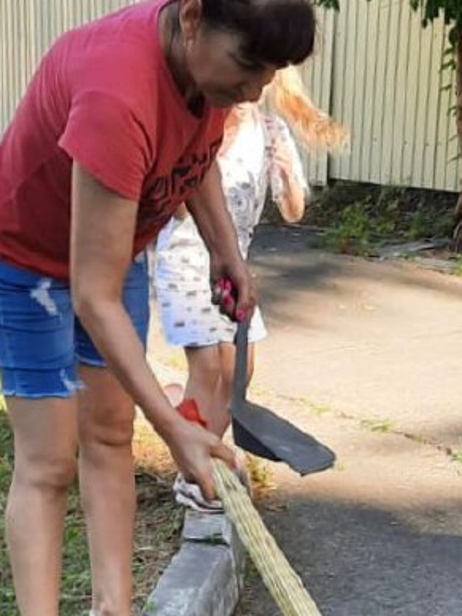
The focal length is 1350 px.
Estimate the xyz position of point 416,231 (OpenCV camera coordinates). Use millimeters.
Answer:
(1402, -580, 10188)

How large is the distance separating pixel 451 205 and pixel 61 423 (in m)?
7.77

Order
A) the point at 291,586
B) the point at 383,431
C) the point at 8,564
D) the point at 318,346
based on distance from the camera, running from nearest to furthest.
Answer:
the point at 291,586 → the point at 8,564 → the point at 383,431 → the point at 318,346

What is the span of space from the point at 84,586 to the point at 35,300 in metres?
1.19

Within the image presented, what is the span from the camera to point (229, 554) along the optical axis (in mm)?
4134

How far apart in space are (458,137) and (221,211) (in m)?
6.91

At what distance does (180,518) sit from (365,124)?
728 cm

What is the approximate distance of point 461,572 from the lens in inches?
171

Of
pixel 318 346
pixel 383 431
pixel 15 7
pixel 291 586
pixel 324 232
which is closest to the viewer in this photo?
pixel 291 586

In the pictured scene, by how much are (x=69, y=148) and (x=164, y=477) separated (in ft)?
8.01

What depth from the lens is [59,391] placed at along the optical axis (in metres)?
3.16

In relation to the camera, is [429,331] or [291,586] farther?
[429,331]

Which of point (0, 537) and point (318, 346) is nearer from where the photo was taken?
point (0, 537)

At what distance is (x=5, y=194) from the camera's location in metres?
3.08

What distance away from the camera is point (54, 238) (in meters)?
3.07

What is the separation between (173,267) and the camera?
4705 mm

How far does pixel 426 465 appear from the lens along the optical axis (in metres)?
5.43

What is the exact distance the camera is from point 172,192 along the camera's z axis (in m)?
3.05

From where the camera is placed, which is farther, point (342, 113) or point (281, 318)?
point (342, 113)

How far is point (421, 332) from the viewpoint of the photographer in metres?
7.55

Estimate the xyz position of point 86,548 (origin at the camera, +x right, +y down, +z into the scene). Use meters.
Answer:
(-0.46, 0.77, 4.29)

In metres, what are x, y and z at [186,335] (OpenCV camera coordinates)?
(-0.15, 0.10, 4.70)

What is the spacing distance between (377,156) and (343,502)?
658cm
